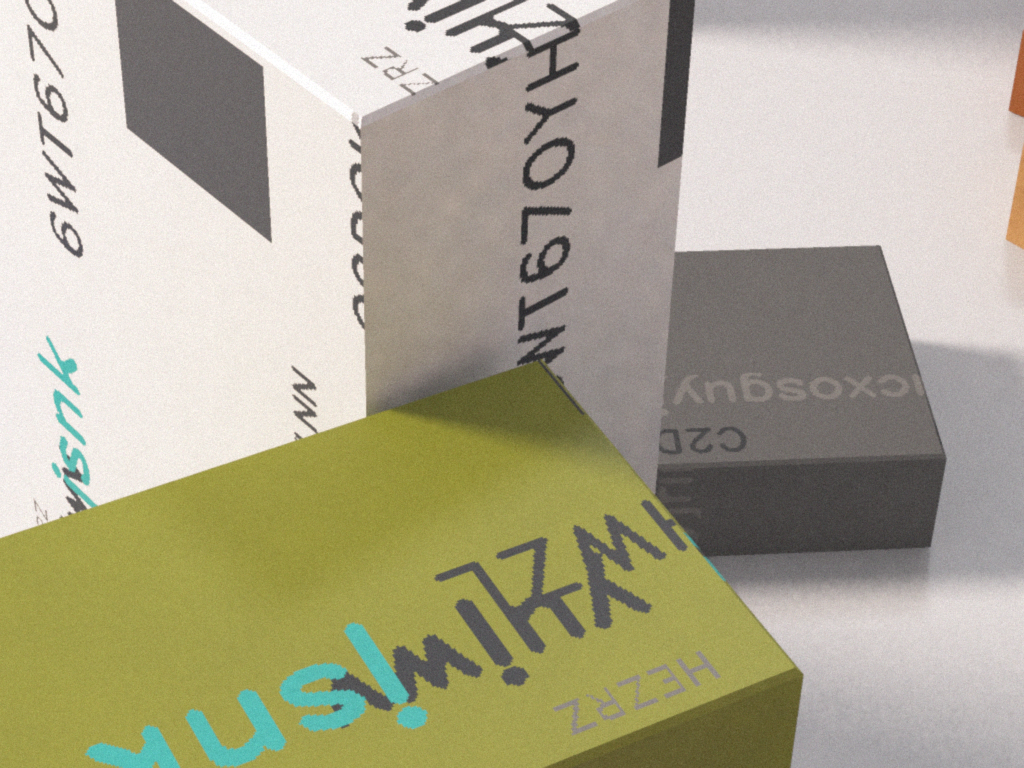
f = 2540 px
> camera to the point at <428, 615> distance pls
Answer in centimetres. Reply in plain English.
Maybe 29.6cm.
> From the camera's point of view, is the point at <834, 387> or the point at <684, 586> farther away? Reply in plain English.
Looks like the point at <834, 387>.
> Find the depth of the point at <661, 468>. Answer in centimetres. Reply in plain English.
About 52.8cm from the camera.
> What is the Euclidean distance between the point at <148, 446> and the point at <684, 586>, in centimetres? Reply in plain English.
11.3cm or so.
